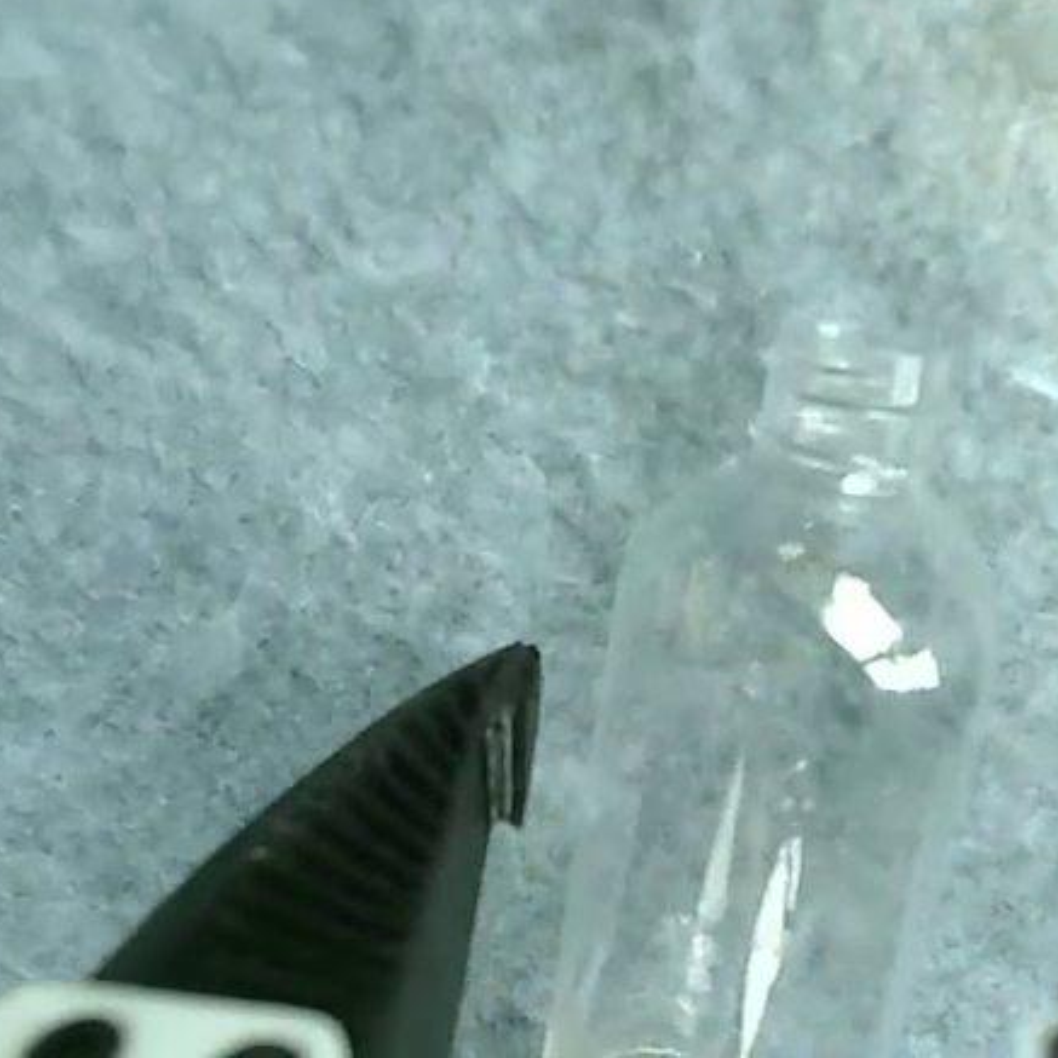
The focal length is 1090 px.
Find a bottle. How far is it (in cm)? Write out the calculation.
Location: (800, 645)
Opposite edges: (605, 673), (975, 736)
Size in pixels = √((975 - 605)² + (736 - 673)²) = 375 px
Physical size ≈ 5.1 cm
Depth = focal length × physical size / size in pixels = 1090 × 5.1 / 375 = 14.8 cm
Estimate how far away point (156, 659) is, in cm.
14.1
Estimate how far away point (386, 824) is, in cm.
9.6
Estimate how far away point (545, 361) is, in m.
0.13
